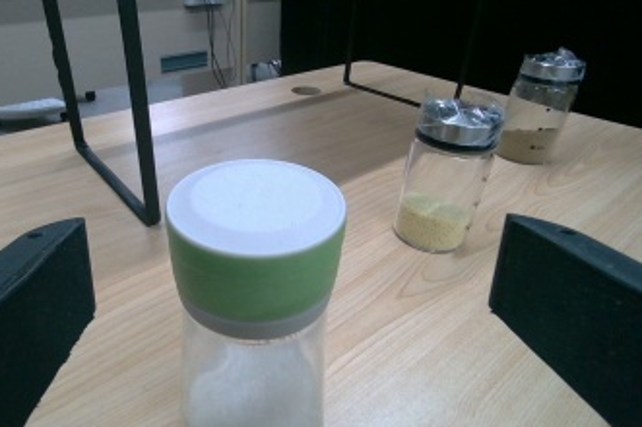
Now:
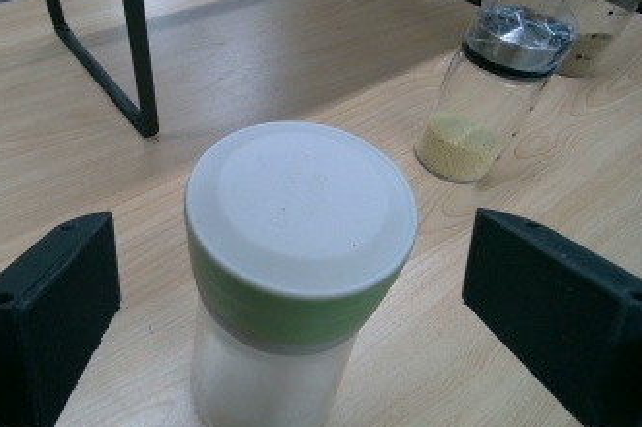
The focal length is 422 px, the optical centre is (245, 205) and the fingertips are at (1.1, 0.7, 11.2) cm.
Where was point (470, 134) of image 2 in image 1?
[438, 207]
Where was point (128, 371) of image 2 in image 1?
[123, 426]
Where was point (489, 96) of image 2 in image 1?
[446, 171]
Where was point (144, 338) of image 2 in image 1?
[138, 396]
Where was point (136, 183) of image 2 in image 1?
[138, 263]
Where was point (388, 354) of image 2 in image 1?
[378, 404]
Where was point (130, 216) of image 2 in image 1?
[131, 290]
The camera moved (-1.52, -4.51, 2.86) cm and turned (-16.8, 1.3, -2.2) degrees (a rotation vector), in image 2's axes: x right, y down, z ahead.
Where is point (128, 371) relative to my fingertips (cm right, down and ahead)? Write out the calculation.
Same point in image 1: (123, 426)
Lens distortion: small
With the camera's turn undone = (123, 426) rotated by (16.8, -1.3, 2.2) degrees = (120, 282)
Disparity in y = 282 − 371 = -89 px
Pixels from centre = 282 − 205 = 77 px
Depth = (focal length × move down − pixels from centre × move ahead) / disparity = (422 × (-4.51) − 77 × 2.86) / (-89) = (-1903.22 − 220.22) / (-89) = -2123.44 / (-89) = 23.9 cm
Right of the camera = (x − centre x) × depth / focal length = (128 − 245) × 23.9 / 422 = -6.6 cm
Down from the camera = (y − centre y) × depth / focal length = (371 − 205) × 23.9 / 422 = 9.4 cm
From the fingertips = (right, down, depth) − fingertips = (-6.6, 9.4, 23.9) − (1.1, 0.7, 11.2) = (-7.7, 8.7, 12.7) cm
Would the fingertips close on that exact spot? no
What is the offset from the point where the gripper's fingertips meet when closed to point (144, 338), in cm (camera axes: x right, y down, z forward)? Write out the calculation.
Same point in image 1: (138, 396)
Lens distortion: small
With the camera's turn undone = (138, 396) rotated by (16.8, -1.3, 2.2) degrees = (132, 258)
Disparity in y = 258 − 338 = -80 px
Pixels from centre = 258 − 205 = 53 px
Depth = (focal length × move down − pixels from centre × move ahead) / disparity = (422 × (-4.51) − 53 × 2.86) / (-80) = (-1903.22 − 151.58) / (-80) = -2054.8 / (-80) = 25.7 cm
Right of the camera = (x − centre x) × depth / focal length = (144 − 245) × 25.7 / 422 = -6.2 cm
Down from the camera = (y − centre y) × depth / focal length = (338 − 205) × 25.7 / 422 = 8.1 cm
From the fingertips = (right, down, depth) − fingertips = (-6.2, 8.1, 25.7) − (1.1, 0.7, 11.2) = (-7.3, 7.4, 14.5) cm
Would the fingertips close on that exact spot? no
